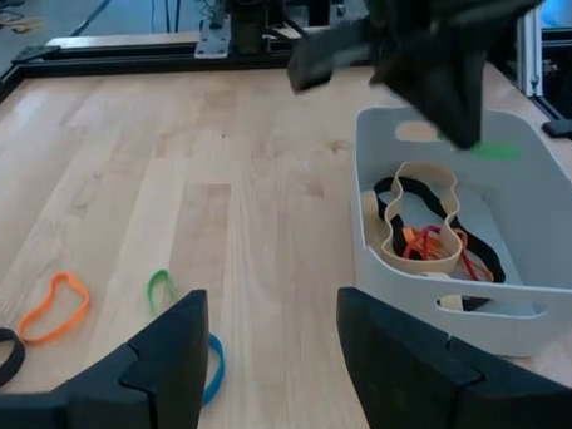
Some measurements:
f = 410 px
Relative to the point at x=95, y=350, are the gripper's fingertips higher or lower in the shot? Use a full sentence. The gripper's fingertips are higher in the shot.
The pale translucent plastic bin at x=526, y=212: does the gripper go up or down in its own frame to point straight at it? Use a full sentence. To aim directly at the pale translucent plastic bin at x=526, y=212, the end effector must shift, in its own frame, down.
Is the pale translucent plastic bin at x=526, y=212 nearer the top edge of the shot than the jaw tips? Yep.
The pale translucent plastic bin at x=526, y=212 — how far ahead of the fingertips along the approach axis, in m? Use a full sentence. The pale translucent plastic bin at x=526, y=212 lies ahead of the gripper tips, along the gripper axis, by 0.200 meters.
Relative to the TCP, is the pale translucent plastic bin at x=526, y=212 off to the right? yep
